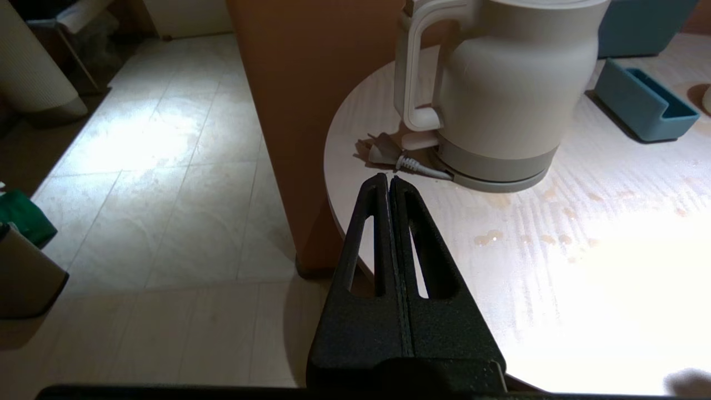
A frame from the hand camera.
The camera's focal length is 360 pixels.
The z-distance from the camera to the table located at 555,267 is 34.3 cm.
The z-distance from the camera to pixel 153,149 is 179.7 cm.
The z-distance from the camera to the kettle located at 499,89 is 32.9 cm.
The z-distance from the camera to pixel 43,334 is 118.9 cm.
